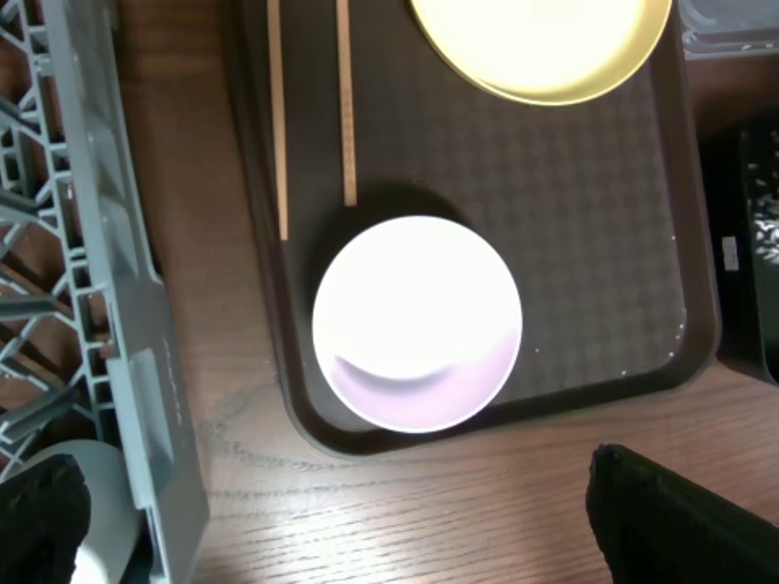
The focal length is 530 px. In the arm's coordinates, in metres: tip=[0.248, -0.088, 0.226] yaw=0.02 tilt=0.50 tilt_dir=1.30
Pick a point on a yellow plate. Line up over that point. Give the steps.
Yellow plate: at (546, 51)
Spot straight below the gripper: (267, 355)
Error right in the picture ≈ 0.182 m
Error up in the picture ≈ 0.203 m
Picture right, in the arm's axes = (cos(yaw), sin(yaw)) = (cos(0.02), sin(0.02)) = (1.000, 0.020)
Picture up, in the arm's axes = (-sin(yaw), cos(yaw)) = (-0.020, 1.000)
Move = error right × picture right + error up × picture up = 0.182 × (1.000, 0.020) + 0.203 × (-0.020, 1.000) = (0.178, 0.207) m
Goal = tip + move = (0.248, -0.088) + (0.178, 0.207) = (0.426, 0.119) m
Distance to move = √(0.178² + 0.207²) = 0.273 m
Lined up before moving (within 0.02 m)? 0.273 ≥ 0.02, so no
